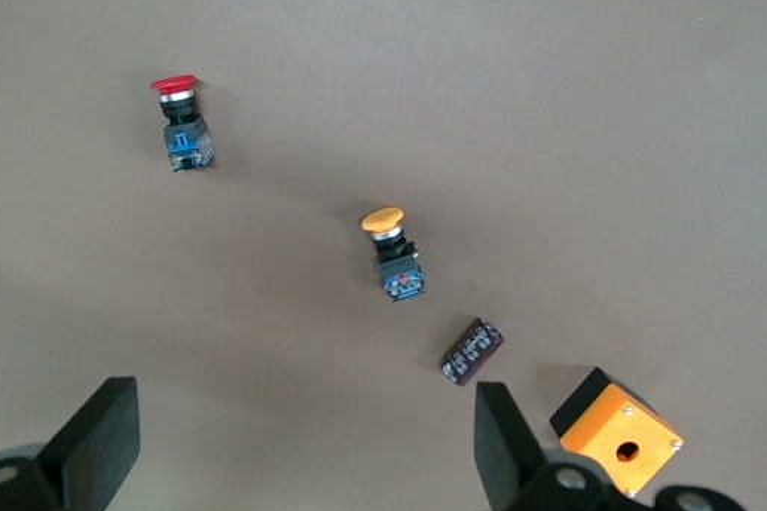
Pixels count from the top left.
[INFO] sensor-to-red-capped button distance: 477 millimeters
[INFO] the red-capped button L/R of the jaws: Left
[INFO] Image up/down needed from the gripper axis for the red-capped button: Up
